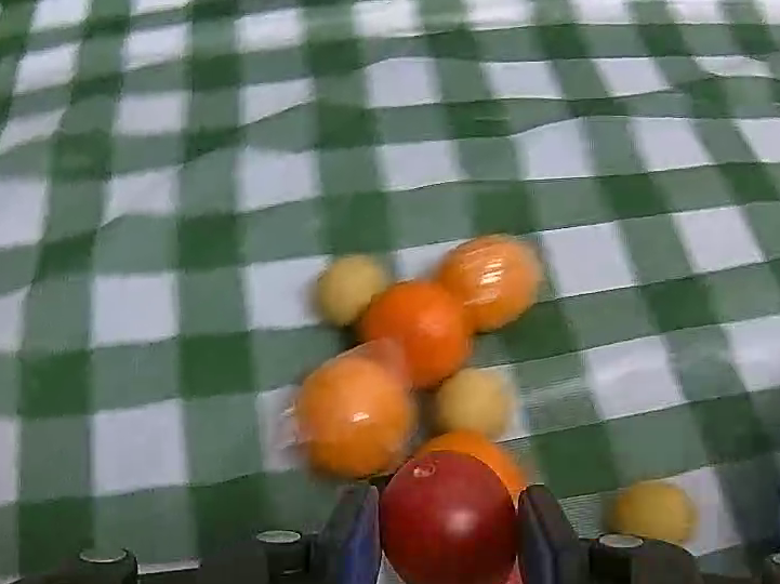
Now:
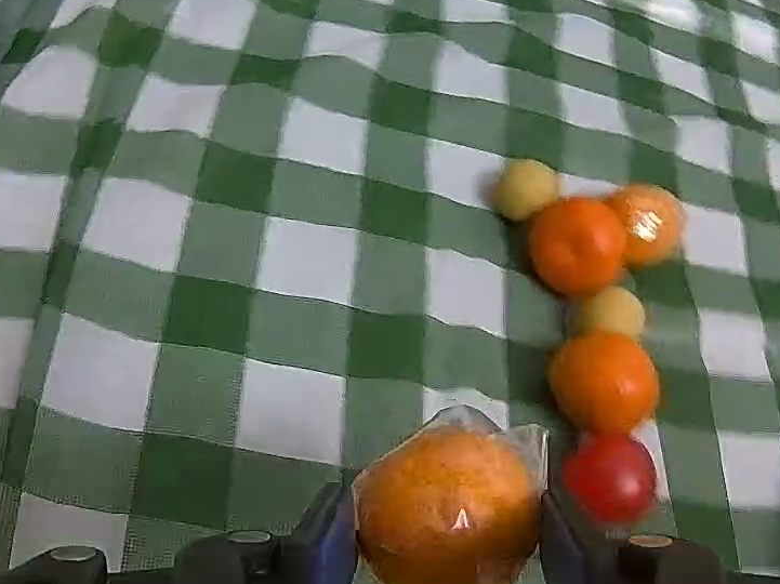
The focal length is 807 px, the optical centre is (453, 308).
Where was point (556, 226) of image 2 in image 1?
[383, 323]
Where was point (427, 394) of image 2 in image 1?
hidden
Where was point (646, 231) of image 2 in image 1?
[488, 293]
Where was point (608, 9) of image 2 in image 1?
[425, 37]
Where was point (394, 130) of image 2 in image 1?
[203, 271]
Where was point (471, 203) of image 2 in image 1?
[295, 323]
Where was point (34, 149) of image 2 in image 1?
out of view
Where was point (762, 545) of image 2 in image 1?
out of view
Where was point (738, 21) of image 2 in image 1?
out of view
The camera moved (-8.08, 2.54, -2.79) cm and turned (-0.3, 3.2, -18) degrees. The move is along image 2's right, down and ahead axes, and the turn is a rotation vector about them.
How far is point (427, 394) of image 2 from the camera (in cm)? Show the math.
Match in image 1: hidden, so can't triangulate
Depth ~ 27.1 cm
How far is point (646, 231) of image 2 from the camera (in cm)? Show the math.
Match in image 1: (488, 293)
Lens distortion: small
With the camera's turn undone = (488, 293) rotated by (0.3, -3.2, 18) degrees = (447, 293)
Shift in x = 447 - 646 = -199 px
Pixels from centre = 447 - 453 = -6 px
Depth = (focal length * move right - pixels from centre * move ahead) / shift = (807 * (-8.08) - (-6) * (-2.79)) / (-199) = (-6520.56 - 16.74) / (-199) = -6537.3 / (-199) = 32.9 cm
